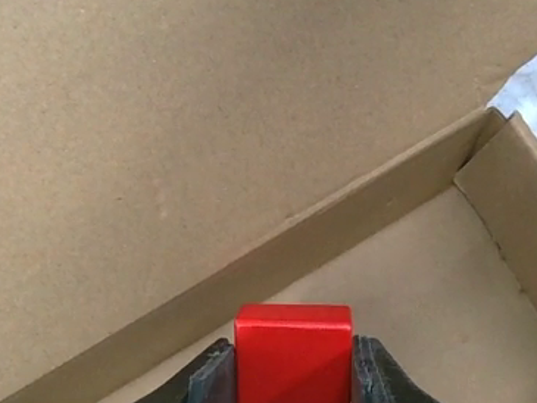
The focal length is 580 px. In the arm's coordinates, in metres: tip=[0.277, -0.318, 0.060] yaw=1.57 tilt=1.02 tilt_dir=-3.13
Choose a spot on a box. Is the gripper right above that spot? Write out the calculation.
Box: pixel (128, 128)
Where the gripper would land: (293, 351)
Offset right in the picture ≈ -0.034 m
Offset up in the picture ≈ 0.046 m
Picture right, in the arm's axes = (cos(yaw), sin(yaw)) = (cos(1.57), sin(1.57)) = (0.001, 1.000)
Picture up, in the arm's axes = (-sin(yaw), cos(yaw)) = (-1.000, 0.001)
Move = offset right × picture right + offset up × picture up = -0.034 × (0.001, 1.000) + 0.046 × (-1.000, 0.001) = (-0.046, -0.034) m
New position = tip + move = (0.277, -0.318) + (-0.046, -0.034) = (0.231, -0.352) m
Distance to move = √((-0.046)² + (-0.034)²) = 0.057 m
Lined up (within 0.02 m)? 0.057 ≥ 0.02, so no
